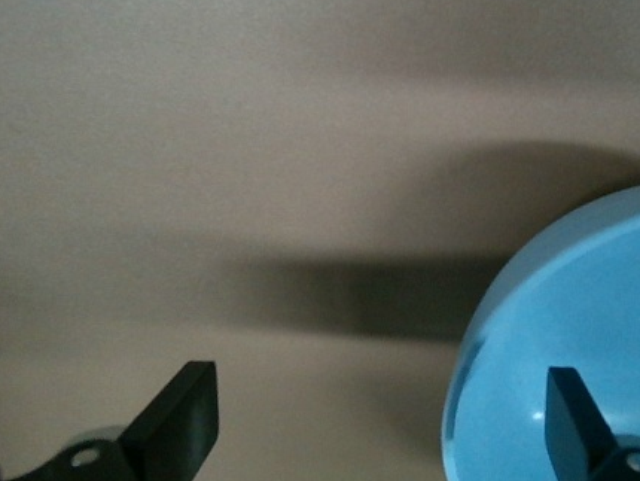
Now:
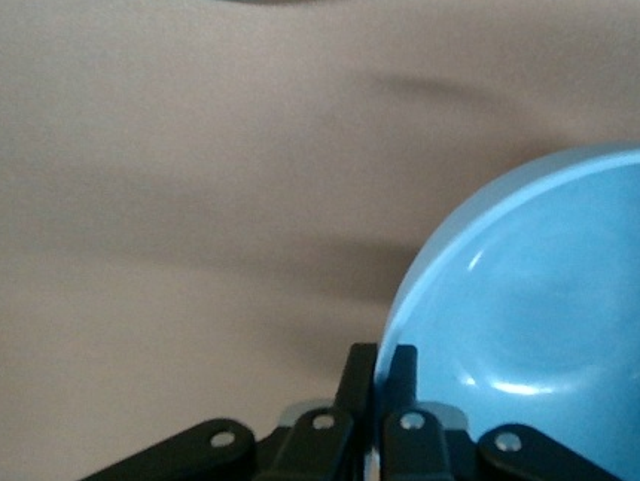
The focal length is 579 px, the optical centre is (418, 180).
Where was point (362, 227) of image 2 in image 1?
[478, 172]
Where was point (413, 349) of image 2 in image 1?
on the gripper
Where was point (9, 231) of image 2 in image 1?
[45, 221]
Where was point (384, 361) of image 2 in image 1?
on the gripper
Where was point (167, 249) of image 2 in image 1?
[235, 225]
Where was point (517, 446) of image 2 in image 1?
on the gripper
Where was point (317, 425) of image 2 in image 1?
on the gripper
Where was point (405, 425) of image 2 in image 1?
on the gripper
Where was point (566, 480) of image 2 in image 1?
on the gripper
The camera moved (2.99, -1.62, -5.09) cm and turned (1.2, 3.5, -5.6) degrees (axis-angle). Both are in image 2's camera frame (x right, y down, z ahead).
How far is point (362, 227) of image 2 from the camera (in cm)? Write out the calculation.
Match in image 1: (478, 172)
Lens distortion: small
Without the rotation = (478, 172) rotated by (-1.2, -3.5, 5.6) degrees = (442, 188)
Shift in x = 442 - 362 = 80 px
Pixels from centre = 442 - 418 = 24 px
Depth = (focal length * move right - pixels from centre * move ahead) / shift = (579 * 2.99 - 24 * (-5.09)) / 80 = (1731.21 - (-122.16)) / 80 = 1853.37 / 80 = 23.2 cm
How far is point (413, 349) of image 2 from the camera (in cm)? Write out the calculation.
Match in image 1: it moves with the camera, so can't triangulate
Estimated depth ~ 15.7 cm
